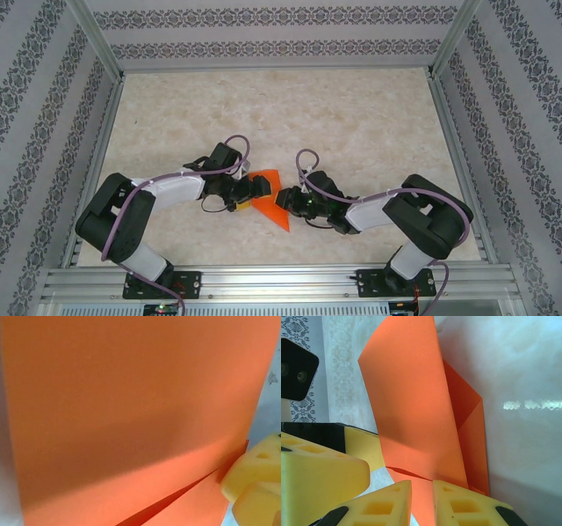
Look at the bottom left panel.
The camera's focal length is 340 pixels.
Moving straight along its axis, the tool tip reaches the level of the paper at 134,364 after 2.7 centimetres.
